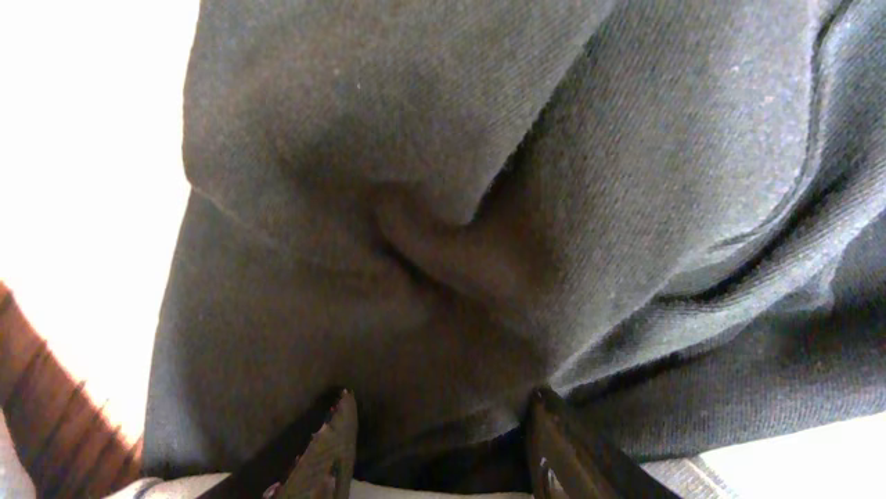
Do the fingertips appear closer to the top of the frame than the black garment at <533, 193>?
no

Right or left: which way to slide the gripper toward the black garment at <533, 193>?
right

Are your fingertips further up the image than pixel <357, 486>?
yes

